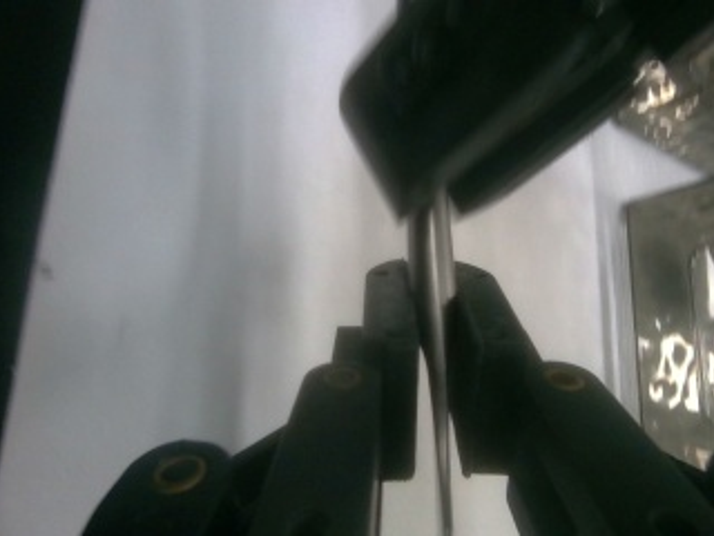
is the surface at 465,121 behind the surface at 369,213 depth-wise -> No
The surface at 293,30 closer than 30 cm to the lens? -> Yes
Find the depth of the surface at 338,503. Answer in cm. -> 4.8
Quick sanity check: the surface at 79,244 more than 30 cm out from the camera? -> No
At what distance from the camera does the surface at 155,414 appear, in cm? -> 11.4
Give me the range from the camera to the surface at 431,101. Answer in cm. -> 6.0
